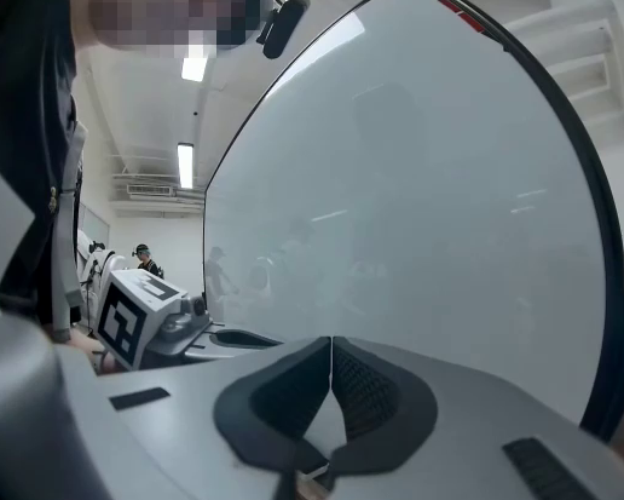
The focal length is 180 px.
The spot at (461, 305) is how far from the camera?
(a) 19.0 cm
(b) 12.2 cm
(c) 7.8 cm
(b)
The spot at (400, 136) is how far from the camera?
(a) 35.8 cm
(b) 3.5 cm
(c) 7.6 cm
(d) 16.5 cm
(d)
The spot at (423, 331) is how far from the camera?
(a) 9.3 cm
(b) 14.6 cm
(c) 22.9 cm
(b)
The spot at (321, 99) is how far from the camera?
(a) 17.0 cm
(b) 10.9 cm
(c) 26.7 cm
(c)
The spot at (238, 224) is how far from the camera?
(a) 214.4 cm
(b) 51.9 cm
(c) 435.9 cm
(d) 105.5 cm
(b)
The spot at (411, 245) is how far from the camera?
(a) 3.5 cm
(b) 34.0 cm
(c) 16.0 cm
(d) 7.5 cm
(c)
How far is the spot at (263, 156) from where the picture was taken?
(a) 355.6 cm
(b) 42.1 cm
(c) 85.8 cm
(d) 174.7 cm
(b)
